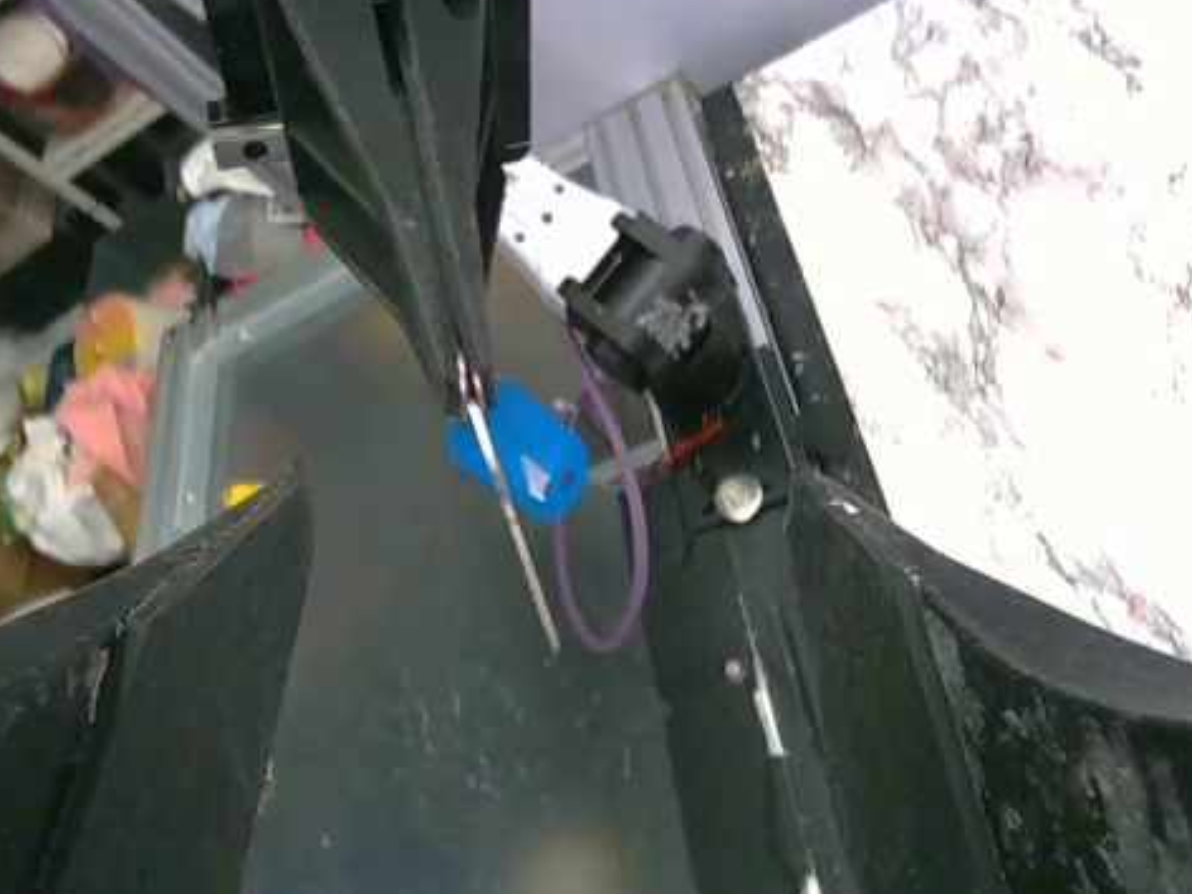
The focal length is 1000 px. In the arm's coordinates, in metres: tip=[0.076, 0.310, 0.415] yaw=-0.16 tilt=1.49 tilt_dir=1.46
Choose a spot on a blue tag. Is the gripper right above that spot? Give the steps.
Blue tag: pixel (544, 458)
Where the gripper would land: (1009, 858)
Error right in the picture ≈ -0.031 m
Error up in the picture ≈ 0.040 m
Picture right, in the arm's axes = (cos(yaw), sin(yaw)) = (cos(-0.16), sin(-0.16)) = (0.987, -0.159)
Picture up, in the arm's axes = (-sin(yaw), cos(yaw)) = (0.159, 0.987)
Move = error right * picture right + error up * picture up = -0.031 * (0.987, -0.159) + 0.040 * (0.159, 0.987) = (-0.024, 0.044) m
Target = tip + move = (0.076, 0.310) + (-0.024, 0.044) = (0.052, 0.354) m
Distance to move = sqrt((-0.024)^2 + 0.044^2) = 0.050 m
Lined up (within 0.02 m)? 0.050 >= 0.02, so no
